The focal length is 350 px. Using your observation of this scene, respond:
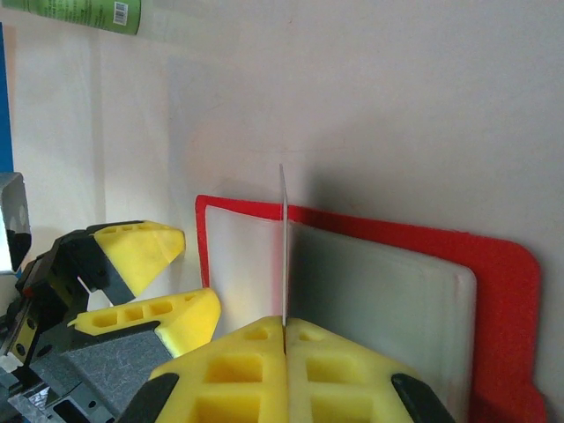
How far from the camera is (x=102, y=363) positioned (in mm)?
139

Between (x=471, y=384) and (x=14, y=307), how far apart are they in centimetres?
20.9

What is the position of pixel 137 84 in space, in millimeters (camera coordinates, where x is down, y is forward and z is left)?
(-132, 357, 148)

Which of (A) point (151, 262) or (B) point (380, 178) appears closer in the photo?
(B) point (380, 178)

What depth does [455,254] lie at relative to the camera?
85 millimetres

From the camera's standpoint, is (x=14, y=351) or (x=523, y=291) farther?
(x=14, y=351)

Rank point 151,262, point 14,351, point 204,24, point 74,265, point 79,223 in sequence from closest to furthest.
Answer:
point 14,351
point 204,24
point 74,265
point 151,262
point 79,223

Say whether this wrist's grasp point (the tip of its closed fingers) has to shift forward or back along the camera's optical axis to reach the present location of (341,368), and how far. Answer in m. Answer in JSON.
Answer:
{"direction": "back", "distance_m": 0.021}

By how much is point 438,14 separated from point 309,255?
0.276ft

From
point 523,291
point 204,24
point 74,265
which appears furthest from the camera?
point 74,265

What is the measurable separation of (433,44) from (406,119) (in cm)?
1.9

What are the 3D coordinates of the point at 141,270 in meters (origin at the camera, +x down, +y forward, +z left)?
(0.044, 0.253, 0.102)

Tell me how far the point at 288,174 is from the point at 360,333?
0.067m

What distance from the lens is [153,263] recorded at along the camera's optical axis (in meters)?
0.256

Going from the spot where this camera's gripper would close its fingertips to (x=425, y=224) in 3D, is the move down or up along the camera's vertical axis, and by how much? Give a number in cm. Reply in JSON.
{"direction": "up", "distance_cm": 3.0}

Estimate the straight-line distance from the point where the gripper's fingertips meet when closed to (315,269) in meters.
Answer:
0.038

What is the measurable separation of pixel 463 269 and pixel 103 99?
600 mm

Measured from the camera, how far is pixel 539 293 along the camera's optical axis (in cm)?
7.1

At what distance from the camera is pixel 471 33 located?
80 mm

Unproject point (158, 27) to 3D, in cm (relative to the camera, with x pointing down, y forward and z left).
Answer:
(-15.4, 28.7, 10.2)

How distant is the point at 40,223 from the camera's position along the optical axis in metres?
0.580

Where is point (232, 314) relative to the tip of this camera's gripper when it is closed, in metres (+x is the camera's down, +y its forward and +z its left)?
(0.018, 0.079, 0.025)

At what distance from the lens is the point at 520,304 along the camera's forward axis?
0.073 meters

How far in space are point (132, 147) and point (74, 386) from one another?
0.304m

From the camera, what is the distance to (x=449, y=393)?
86mm

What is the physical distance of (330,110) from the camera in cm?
12.1

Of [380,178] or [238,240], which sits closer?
[380,178]
